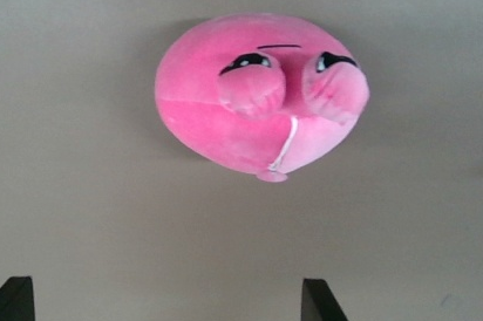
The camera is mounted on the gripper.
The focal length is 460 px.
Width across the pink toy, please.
I'd estimate 16.9 cm.
